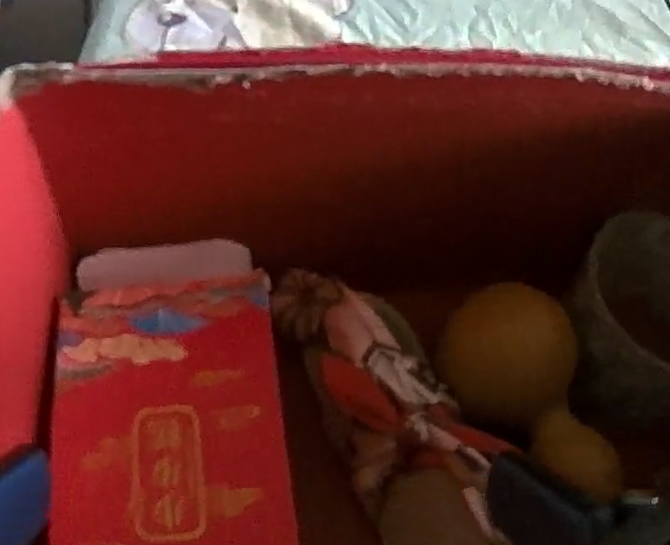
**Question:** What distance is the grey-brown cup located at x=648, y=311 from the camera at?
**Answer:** 0.306 m

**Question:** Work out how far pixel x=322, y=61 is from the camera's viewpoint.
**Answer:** 0.213 m

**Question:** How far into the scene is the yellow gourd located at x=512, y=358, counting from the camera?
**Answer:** 0.248 m

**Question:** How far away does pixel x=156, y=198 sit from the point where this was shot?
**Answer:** 0.254 m

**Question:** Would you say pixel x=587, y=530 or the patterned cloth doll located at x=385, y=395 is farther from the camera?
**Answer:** the patterned cloth doll located at x=385, y=395

